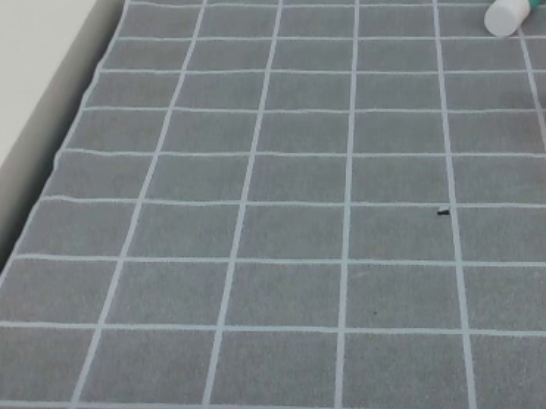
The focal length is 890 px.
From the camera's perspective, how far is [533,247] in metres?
0.407

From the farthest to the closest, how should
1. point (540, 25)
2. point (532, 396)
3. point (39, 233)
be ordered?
point (540, 25), point (39, 233), point (532, 396)

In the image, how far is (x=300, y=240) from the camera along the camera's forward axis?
421 mm

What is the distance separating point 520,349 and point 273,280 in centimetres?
11.2

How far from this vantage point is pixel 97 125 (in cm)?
50.8

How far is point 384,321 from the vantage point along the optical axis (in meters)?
0.376

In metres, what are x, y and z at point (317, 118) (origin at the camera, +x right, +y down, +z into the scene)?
(0.025, -0.049, 0.503)

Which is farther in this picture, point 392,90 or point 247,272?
point 392,90

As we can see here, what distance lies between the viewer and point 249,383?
354 millimetres

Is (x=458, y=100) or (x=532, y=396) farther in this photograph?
(x=458, y=100)

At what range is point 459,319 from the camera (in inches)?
14.73

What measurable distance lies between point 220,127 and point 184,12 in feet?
0.472

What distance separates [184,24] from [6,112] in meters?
0.149

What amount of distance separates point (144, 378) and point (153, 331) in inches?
1.02

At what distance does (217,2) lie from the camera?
62.0cm

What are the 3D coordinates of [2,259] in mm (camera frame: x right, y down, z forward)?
(-132, 27, 441)

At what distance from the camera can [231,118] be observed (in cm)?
50.7

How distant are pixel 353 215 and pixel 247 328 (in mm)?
89

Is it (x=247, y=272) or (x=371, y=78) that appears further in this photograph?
(x=371, y=78)

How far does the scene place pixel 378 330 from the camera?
1.220ft

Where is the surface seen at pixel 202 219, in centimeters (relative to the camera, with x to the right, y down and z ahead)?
(-3.5, 0.8, 43.7)

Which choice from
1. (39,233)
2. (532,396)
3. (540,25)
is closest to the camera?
(532,396)

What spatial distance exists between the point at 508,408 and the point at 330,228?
0.129m
